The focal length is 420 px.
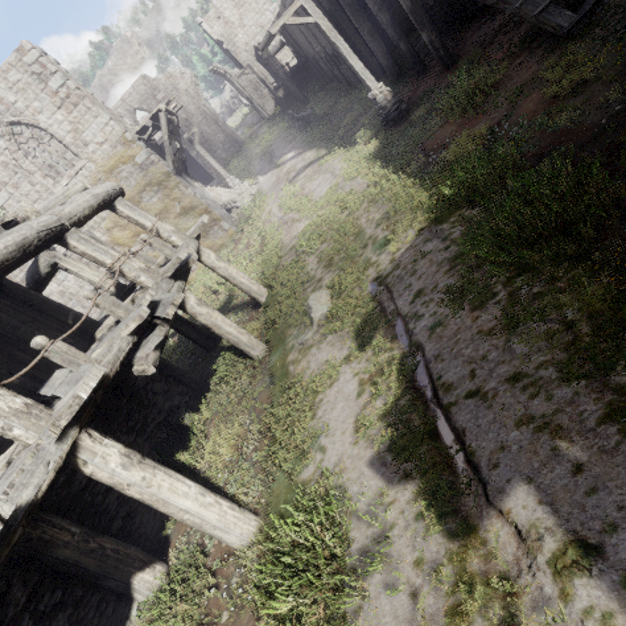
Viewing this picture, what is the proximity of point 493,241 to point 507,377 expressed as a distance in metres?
2.03

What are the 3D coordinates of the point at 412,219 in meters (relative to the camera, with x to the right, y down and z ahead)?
(1.90, -1.78, 7.86)

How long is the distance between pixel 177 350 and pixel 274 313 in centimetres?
731

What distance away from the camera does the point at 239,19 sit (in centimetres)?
3666

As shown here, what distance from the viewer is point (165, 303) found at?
752cm

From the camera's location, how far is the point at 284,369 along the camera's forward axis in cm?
796

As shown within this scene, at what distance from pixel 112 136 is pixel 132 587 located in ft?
57.0

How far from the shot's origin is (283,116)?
34828 millimetres

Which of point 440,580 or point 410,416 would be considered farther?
point 410,416

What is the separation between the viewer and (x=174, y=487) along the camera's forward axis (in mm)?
5402

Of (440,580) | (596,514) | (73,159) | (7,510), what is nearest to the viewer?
(596,514)

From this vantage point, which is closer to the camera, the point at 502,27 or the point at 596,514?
the point at 596,514

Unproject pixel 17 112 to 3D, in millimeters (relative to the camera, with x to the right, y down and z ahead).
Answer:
(-12165, -8282, 16984)

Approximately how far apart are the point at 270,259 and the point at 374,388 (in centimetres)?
863

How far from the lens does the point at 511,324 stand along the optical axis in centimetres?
440

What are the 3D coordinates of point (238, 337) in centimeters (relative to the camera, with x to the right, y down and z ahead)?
(-162, 50, 934)

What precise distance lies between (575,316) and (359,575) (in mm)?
3004

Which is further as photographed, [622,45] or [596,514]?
[622,45]

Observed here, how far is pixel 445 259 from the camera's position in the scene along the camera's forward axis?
6187mm

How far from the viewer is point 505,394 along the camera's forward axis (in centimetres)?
403

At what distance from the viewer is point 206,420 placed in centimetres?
960

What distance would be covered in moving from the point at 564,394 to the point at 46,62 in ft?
69.8

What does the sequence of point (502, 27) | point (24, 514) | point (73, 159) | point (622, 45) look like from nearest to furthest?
point (24, 514)
point (622, 45)
point (502, 27)
point (73, 159)
